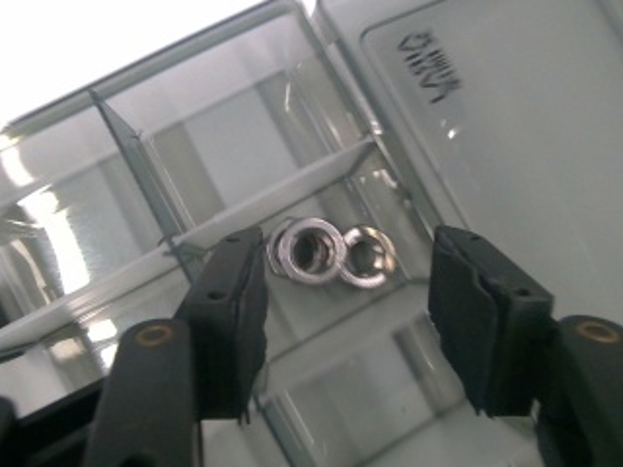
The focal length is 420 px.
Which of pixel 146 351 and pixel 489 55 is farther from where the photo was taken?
pixel 489 55

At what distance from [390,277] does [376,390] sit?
0.137 ft

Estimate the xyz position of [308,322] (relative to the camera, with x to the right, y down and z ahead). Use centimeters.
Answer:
(-0.1, 3.2, 15.4)

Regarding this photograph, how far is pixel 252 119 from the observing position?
0.159m

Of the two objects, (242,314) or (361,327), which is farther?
(361,327)

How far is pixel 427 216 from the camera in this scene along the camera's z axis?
159 millimetres

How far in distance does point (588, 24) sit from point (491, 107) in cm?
5.6

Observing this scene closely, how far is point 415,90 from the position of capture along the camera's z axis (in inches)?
5.76

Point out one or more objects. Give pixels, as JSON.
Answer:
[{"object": "clear lid", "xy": [544, 146]}]

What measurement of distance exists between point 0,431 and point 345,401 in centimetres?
12.1

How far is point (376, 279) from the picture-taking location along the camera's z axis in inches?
6.05

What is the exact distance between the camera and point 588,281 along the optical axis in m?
0.163

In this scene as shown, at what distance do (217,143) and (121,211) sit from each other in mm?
42

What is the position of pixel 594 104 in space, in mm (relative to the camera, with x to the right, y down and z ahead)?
(114, -52, 170)

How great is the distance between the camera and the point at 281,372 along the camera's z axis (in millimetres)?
152

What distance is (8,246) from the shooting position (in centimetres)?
14.8

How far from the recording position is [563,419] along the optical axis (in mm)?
65
